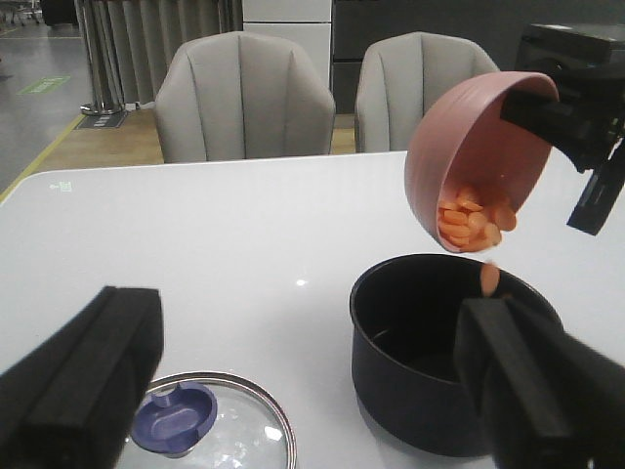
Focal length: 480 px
<question>the depth at the point at <490, 131>?</question>
<answer>14.2 in.</answer>
<question>How far is the point at <252, 355> from where the picture was taken?</question>
<answer>18.5 in.</answer>
<question>Which one is closer up, the point at <514, 253> or the point at <434, 66>?</question>
<answer>The point at <514, 253>.</answer>
<question>Checking: how far is the point at <546, 139> from my camera right now?</question>
<answer>12.7 in.</answer>
<question>Give the depth of the point at <37, 427> relative to the camera.</question>
<answer>2.7 in.</answer>
<question>i need the depth for the point at <521, 231></question>
<answer>27.4 in.</answer>
<question>Please estimate how far the point at <490, 131> lies from the point at <546, 139>.</question>
<answer>1.8 in.</answer>
